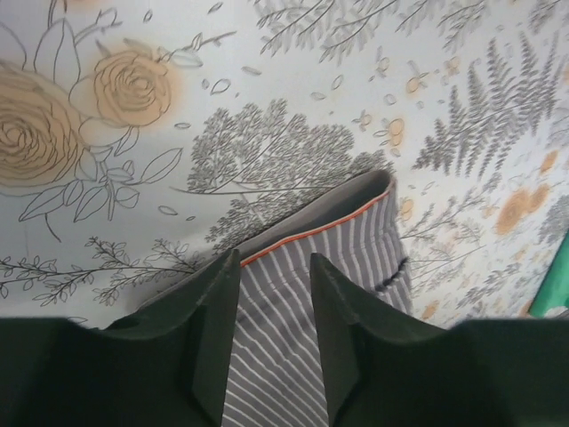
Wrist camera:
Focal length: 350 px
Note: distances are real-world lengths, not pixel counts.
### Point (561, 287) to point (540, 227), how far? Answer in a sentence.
Taking depth into account, point (561, 287) and point (540, 227) are 13.5 centimetres apart.

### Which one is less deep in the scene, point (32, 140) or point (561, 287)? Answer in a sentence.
The nearer to the camera, of point (32, 140) and point (561, 287), is point (32, 140).

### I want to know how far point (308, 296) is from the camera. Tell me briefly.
Point (308, 296) is at a depth of 21.4 centimetres.

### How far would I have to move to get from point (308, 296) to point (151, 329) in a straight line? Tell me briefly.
The 3D distance between point (308, 296) and point (151, 329) comes to 15.4 centimetres.

